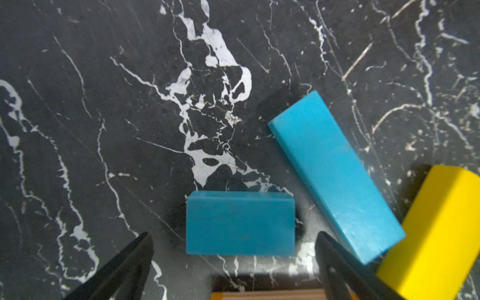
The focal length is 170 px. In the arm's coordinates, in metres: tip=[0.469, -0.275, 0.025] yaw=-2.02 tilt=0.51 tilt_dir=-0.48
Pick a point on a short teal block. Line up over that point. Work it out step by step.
Short teal block: pixel (240, 223)
Spot straight below the gripper: (235, 240)
Error right in the picture ≈ 0.004 m
Error up in the picture ≈ 0.011 m
Picture right, in the arm's axes = (cos(yaw), sin(yaw)) = (cos(-2.02), sin(-2.02)) = (-0.434, -0.901)
Picture up, in the arm's axes = (-sin(yaw), cos(yaw)) = (0.901, -0.434)
Move = error right × picture right + error up × picture up = 0.004 × (-0.434, -0.901) + 0.011 × (0.901, -0.434) = (0.008, -0.008) m
Goal = tip + move = (0.469, -0.275) + (0.008, -0.008) = (0.477, -0.283) m
Length of the move = √(0.008² + (-0.008)²) = 0.011 m
Lined up to begin with (within 0.02 m)? 0.011 < 0.02, so yes
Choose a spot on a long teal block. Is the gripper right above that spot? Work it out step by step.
Long teal block: pixel (335, 174)
Spot straight below the gripper: (235, 240)
Error right in the picture ≈ 0.054 m
Error up in the picture ≈ 0.035 m
Picture right, in the arm's axes = (cos(yaw), sin(yaw)) = (cos(-2.02), sin(-2.02)) = (-0.434, -0.901)
Picture up, in the arm's axes = (-sin(yaw), cos(yaw)) = (0.901, -0.434)
Move = error right × picture right + error up × picture up = 0.054 × (-0.434, -0.901) + 0.035 × (0.901, -0.434) = (0.008, -0.064) m
Goal = tip + move = (0.469, -0.275) + (0.008, -0.064) = (0.477, -0.339) m
Length of the move = √(0.008² + (-0.064)²) = 0.064 m
Lined up (within 0.02 m)? 0.064 ≥ 0.02, so no
